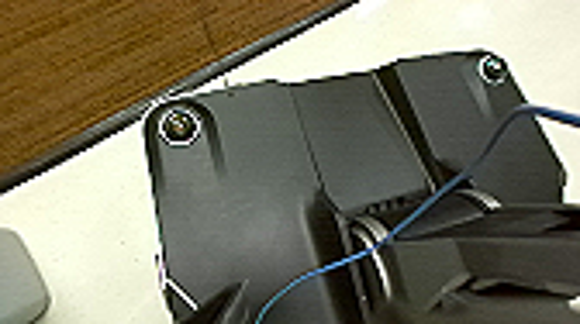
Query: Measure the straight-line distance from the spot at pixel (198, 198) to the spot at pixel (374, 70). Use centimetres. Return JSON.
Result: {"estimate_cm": 38.3}
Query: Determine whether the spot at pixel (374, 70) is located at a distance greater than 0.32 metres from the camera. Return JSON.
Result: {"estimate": true}
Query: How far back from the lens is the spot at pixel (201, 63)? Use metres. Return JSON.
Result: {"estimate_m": 0.738}
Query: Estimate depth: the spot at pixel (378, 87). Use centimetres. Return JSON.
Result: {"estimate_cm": 56.3}
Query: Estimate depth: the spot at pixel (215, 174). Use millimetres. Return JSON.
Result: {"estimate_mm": 435}
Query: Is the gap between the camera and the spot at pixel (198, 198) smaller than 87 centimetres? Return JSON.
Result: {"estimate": true}
